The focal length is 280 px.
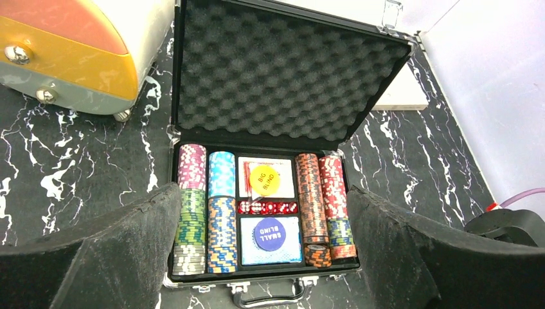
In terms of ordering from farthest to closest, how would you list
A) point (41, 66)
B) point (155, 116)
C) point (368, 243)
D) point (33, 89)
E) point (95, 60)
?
point (155, 116) → point (33, 89) → point (41, 66) → point (95, 60) → point (368, 243)

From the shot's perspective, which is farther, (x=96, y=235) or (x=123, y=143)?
(x=123, y=143)

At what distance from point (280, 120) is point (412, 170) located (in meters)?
0.336

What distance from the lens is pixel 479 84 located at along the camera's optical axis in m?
0.689

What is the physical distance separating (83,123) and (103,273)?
0.416 m

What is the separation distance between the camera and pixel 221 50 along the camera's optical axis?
0.329 meters

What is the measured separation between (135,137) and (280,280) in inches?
12.28

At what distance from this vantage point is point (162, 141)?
0.442 m

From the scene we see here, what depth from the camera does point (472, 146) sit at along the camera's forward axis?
0.679 meters

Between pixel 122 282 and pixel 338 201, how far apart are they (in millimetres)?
394

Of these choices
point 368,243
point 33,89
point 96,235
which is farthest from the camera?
point 33,89

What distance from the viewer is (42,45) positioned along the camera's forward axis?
0.284 m

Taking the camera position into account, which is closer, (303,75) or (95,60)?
(95,60)

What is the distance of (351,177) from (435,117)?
32.1 centimetres

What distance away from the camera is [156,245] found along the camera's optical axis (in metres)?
0.115

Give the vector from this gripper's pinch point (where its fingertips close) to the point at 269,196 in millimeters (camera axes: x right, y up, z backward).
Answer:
(6, -43, -286)

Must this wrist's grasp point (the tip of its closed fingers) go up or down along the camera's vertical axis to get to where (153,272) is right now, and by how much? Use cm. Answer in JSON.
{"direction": "down", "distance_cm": 2.9}

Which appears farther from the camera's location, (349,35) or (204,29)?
(349,35)

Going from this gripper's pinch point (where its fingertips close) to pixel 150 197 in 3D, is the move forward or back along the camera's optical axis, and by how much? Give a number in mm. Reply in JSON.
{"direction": "back", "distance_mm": 32}

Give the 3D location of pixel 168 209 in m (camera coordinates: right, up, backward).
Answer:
(-0.046, -0.024, -0.129)

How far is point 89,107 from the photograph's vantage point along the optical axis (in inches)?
14.93

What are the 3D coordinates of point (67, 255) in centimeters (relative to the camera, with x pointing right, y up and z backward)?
(-4.7, -2.3, -6.4)

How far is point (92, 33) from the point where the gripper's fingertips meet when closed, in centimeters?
24.1

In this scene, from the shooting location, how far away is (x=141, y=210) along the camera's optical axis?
10.2cm

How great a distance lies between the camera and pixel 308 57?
355mm

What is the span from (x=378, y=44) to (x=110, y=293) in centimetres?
37.7

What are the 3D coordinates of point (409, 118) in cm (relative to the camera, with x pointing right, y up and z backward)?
(33.2, 8.9, -64.5)
